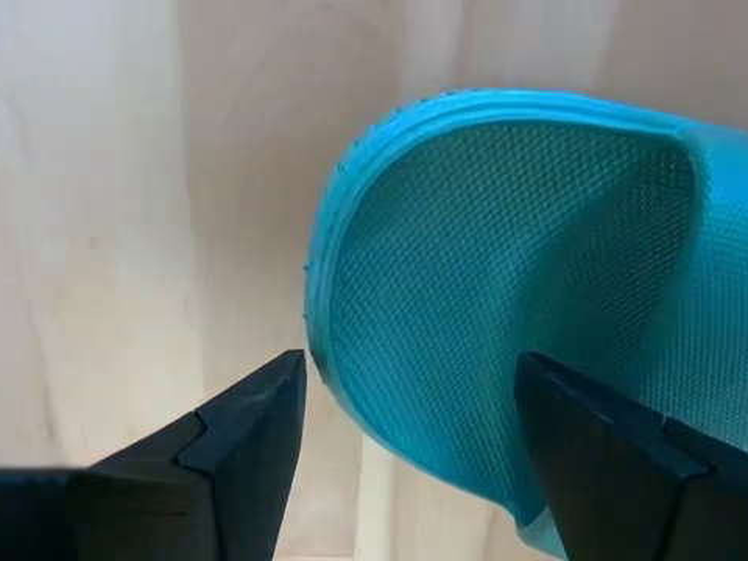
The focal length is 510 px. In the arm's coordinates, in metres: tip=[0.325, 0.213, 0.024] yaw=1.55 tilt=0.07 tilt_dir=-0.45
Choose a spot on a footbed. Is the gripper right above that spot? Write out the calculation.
Footbed: at (490, 312)
Going straight down, the gripper lands at: (415, 365)
Gap right in the image ≈ 0.016 m
Gap up in the image ≈ 0.012 m
Image right, in the arm's axes = (cos(yaw), sin(yaw)) = (cos(1.55), sin(1.55)) = (0.021, 1.000)
Image up, in the arm's axes = (-sin(yaw), cos(yaw)) = (-1.000, 0.021)
Move = gap right × image right + gap up × image up = 0.016 × (0.021, 1.000) + 0.012 × (-1.000, 0.021) = (-0.012, 0.016) m
Goal = tip + move = (0.325, 0.213) + (-0.012, 0.016) = (0.313, 0.229) m
Length of the move = √((-0.012)² + 0.016²) = 0.02000 m
Lined up (within 0.02 m)? 0.02000 ≥ 0.02, so no
